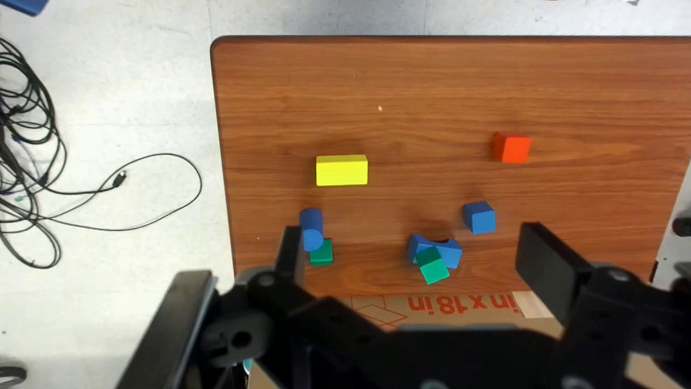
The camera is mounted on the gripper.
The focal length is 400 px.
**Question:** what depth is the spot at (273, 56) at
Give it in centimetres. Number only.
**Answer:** 44.4

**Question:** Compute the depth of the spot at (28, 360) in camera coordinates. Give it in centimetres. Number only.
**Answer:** 157.5

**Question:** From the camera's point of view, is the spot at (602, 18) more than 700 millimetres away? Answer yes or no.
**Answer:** yes

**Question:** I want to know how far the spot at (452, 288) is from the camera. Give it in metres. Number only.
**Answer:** 0.575

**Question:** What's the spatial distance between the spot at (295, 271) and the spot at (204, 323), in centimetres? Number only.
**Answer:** 3.6

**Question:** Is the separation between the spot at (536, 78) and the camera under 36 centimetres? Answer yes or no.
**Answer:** no

